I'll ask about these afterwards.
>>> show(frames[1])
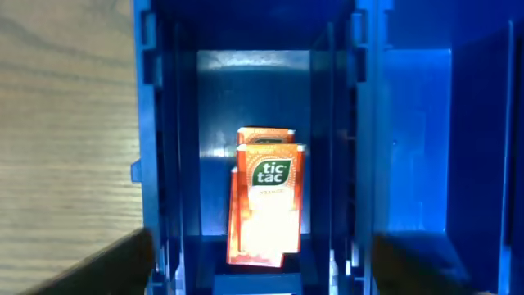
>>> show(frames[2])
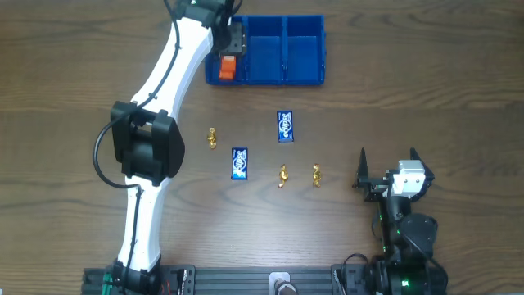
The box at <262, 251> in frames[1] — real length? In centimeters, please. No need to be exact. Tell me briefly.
6 cm or so.
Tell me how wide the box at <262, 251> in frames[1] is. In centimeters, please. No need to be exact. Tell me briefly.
4 cm, roughly.
